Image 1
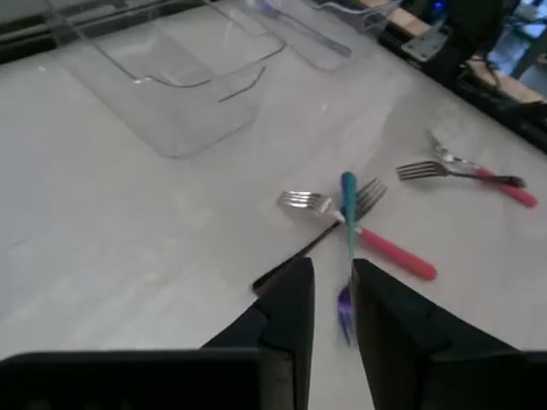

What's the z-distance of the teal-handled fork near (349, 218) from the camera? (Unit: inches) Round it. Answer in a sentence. It's 17 in away.
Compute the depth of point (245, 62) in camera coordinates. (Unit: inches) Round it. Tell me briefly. 23 in, roughly.
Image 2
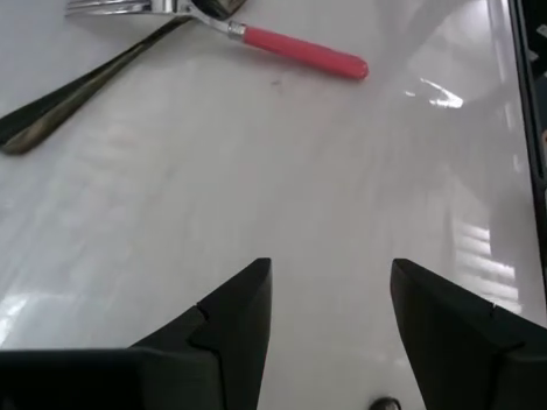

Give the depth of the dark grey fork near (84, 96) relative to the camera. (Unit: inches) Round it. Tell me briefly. Approximately 8 in.
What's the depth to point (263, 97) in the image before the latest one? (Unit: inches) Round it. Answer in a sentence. The depth is 21 in.
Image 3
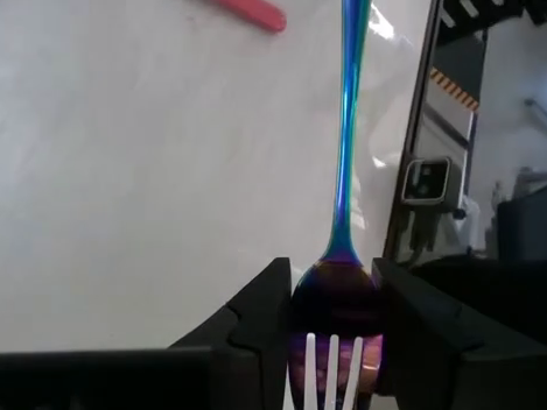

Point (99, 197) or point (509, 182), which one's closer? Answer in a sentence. That's point (99, 197).
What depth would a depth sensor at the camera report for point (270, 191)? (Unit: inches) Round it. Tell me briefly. About 12 in.
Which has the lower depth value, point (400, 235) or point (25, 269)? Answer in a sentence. I'd say point (25, 269).
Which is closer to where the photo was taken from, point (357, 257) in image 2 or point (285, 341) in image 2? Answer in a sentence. It looks like point (285, 341) in image 2 is nearer.
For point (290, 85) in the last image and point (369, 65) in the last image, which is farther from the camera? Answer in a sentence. Point (369, 65) in the last image is the more distant one.
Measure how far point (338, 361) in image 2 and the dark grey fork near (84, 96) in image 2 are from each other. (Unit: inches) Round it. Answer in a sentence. They're about 8 in apart.
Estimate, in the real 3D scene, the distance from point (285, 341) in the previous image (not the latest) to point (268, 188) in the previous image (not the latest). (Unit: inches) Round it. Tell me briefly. approx 4 in
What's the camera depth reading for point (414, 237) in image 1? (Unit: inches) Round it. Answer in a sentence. The depth is 18 in.
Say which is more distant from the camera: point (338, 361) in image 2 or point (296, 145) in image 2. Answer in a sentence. Point (296, 145) in image 2 is further.
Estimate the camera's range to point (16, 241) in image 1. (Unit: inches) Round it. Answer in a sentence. The camera is 15 in from point (16, 241) in image 1.
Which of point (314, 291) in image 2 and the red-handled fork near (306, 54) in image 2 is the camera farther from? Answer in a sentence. I'd go with the red-handled fork near (306, 54) in image 2.
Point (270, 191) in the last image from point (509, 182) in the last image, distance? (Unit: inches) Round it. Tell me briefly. Close to 124 in.
